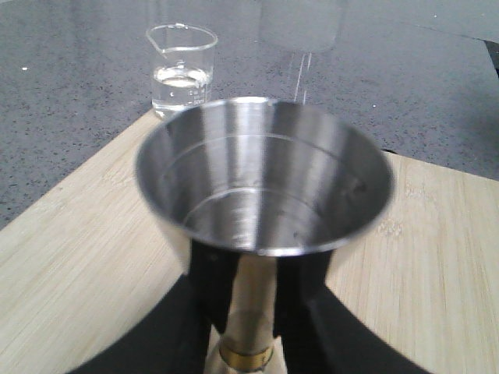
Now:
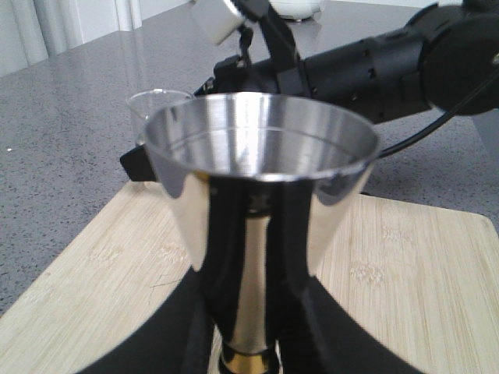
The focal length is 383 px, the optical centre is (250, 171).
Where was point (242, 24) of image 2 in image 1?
moved
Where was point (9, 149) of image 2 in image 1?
[24, 68]
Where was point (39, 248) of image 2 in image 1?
[50, 165]
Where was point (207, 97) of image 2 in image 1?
moved
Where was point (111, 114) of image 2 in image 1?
[130, 47]
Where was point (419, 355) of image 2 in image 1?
[434, 308]
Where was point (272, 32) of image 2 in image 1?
moved
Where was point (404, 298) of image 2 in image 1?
[423, 253]
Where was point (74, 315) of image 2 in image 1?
[84, 229]
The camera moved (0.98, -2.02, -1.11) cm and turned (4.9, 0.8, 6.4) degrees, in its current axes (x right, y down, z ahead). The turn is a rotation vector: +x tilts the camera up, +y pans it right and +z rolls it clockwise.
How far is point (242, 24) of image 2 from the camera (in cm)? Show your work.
Same point in image 1: it moved, so can't triangulate
Depth by eye ~ 22.9 cm
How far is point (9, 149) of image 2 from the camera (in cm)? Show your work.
Same point in image 1: (24, 68)
Lens distortion: small
Corrected for the turn = (24, 68) rotated by (-4.9, -0.8, -6.4) degrees = (12, 127)
Parallax in y = 127 - 149 = -22 px
Pixels from centre = 127 - 171 = -44 px
Depth = (focal length * move down - pixels from centre * move ahead) / parallax = (383 * (-2.02) - (-44) * (-1.11)) / (-22) = (-773.66 - 48.84) / (-22) = -822.5 / (-22) = 37.4 cm
